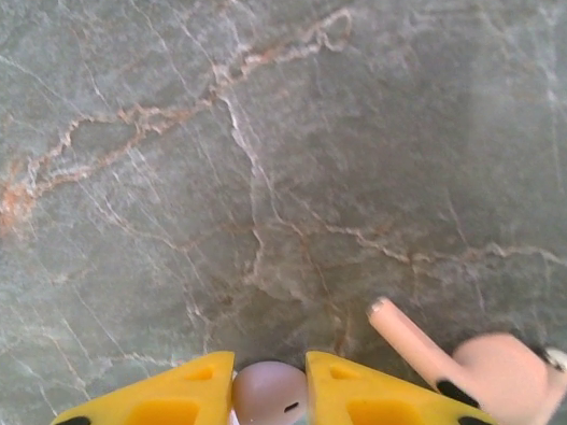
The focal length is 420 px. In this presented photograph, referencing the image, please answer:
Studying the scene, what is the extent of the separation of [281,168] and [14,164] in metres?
0.064

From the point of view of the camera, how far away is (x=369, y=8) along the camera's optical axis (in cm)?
7.1

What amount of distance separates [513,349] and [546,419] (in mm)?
16

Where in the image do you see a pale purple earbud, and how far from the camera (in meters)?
[270,394], 0.085 meters

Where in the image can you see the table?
(354, 119)

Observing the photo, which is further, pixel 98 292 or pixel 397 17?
pixel 98 292

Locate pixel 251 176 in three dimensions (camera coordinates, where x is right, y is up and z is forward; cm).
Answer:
(-0.7, 0.7, 8.4)

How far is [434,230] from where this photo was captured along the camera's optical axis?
0.080 meters

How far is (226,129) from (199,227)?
22 mm

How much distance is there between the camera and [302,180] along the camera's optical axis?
8.2 centimetres

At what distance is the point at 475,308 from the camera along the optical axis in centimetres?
8.2

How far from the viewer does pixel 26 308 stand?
0.108 meters

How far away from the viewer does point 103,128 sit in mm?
88

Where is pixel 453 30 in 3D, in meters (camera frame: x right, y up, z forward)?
(0.028, 0.030, 0.070)

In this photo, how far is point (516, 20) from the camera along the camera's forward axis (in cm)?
6.7

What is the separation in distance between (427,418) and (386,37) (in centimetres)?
6.2

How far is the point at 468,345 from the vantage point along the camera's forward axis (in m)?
0.081

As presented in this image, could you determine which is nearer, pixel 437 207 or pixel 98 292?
pixel 437 207

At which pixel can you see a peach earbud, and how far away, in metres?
(494, 367), 0.075 metres
